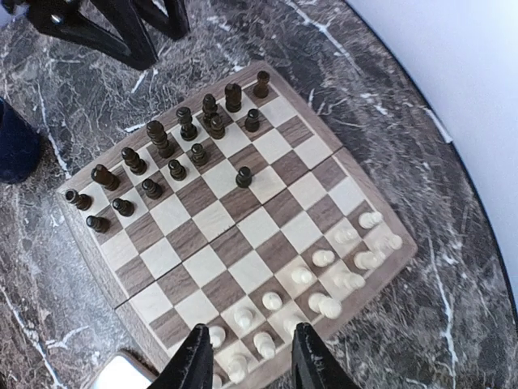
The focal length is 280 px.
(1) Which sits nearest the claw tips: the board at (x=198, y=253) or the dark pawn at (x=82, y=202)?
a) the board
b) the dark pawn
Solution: a
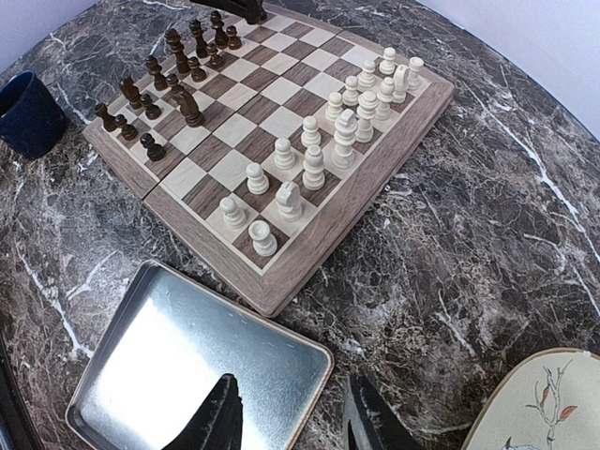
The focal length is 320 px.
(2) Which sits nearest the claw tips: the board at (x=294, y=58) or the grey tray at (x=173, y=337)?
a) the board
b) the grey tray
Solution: b
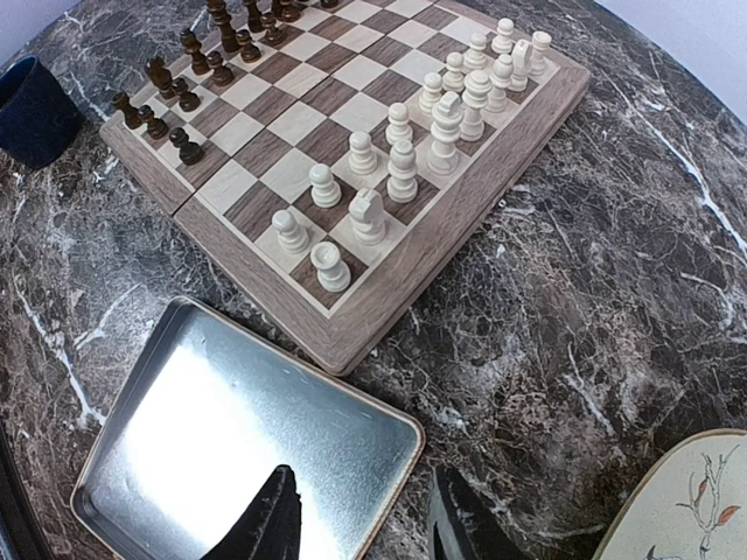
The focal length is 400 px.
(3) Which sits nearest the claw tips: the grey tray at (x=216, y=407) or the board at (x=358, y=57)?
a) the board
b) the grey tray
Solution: b
